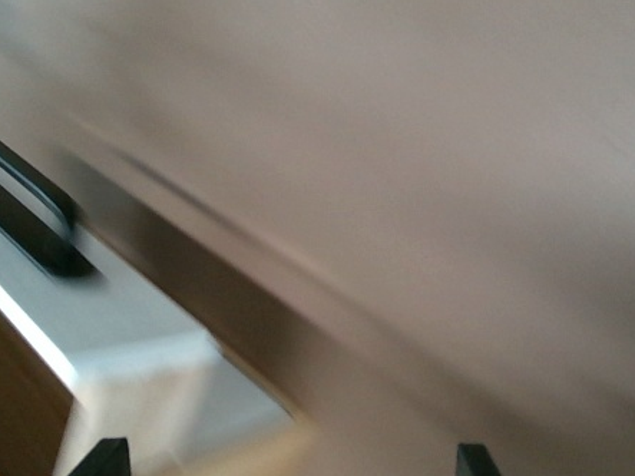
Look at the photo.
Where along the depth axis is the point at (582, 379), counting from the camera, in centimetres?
approximately 27.4 centimetres
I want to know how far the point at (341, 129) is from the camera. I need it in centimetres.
approximately 35.8 centimetres
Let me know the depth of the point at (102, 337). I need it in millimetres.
approximately 268 millimetres
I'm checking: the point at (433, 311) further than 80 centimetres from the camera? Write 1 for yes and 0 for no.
0
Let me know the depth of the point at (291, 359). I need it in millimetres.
approximately 384 millimetres
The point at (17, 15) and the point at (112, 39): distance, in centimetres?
approximately 17.3 centimetres
